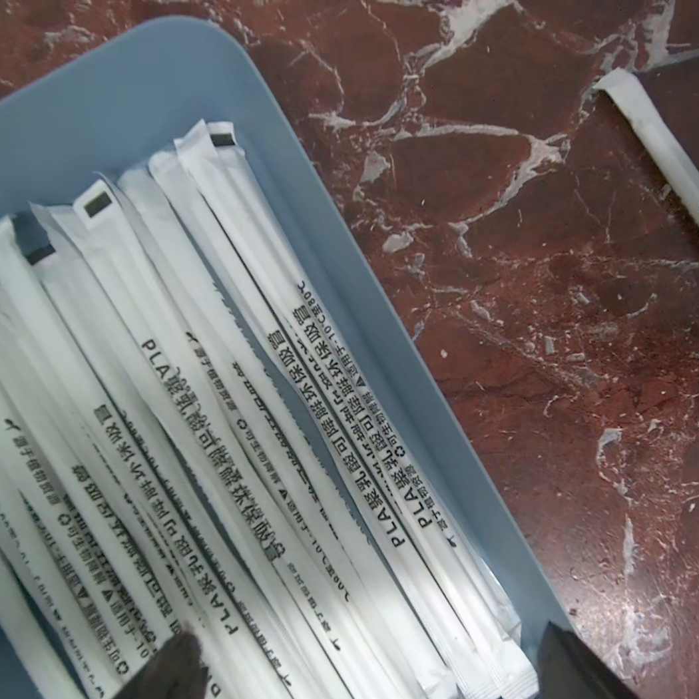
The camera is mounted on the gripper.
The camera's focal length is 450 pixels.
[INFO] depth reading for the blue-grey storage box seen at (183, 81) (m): 0.164
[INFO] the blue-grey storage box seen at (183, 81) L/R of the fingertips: left
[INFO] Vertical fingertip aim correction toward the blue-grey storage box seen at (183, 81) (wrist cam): up
